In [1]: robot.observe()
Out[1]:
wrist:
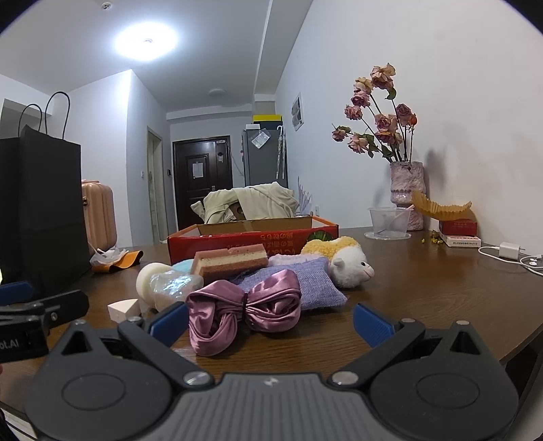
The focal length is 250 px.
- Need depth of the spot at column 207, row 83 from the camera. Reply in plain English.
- Depth: 3.2 m.
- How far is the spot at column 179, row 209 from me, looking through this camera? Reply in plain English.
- The camera is 4.8 m from the spot at column 179, row 209.
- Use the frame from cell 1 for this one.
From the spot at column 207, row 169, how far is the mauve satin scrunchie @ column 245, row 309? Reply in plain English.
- Close to 4.9 m.
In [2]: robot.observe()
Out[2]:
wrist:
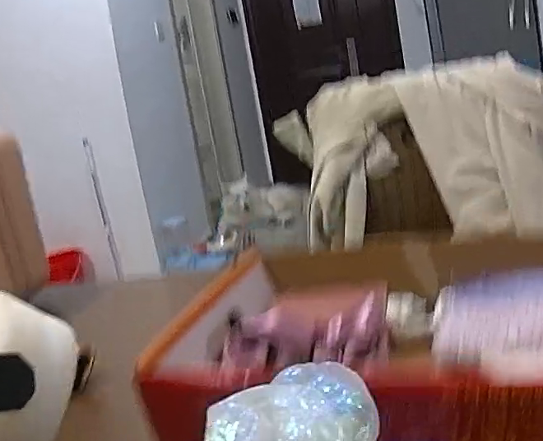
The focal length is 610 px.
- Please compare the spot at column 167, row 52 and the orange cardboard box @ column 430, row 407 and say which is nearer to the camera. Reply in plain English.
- The orange cardboard box @ column 430, row 407, by the look of it.
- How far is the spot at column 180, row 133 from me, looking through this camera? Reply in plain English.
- The camera is 3.5 m from the spot at column 180, row 133.
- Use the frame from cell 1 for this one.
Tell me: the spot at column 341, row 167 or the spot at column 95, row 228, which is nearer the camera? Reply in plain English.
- The spot at column 95, row 228, by the look of it.
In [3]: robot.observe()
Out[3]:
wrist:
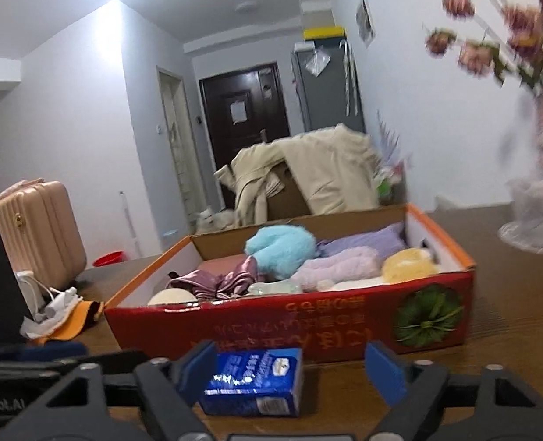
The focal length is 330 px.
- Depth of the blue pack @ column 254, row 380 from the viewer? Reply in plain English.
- 0.2 m from the camera.
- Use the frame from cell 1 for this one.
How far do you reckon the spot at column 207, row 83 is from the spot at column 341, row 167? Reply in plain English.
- 3.0 m
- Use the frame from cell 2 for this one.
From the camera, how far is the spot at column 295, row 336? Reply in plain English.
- The camera is 0.4 m from the spot at column 295, row 336.
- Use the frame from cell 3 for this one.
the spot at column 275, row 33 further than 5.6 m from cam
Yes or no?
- No
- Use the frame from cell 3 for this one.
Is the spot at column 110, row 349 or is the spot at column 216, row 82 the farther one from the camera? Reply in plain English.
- the spot at column 216, row 82
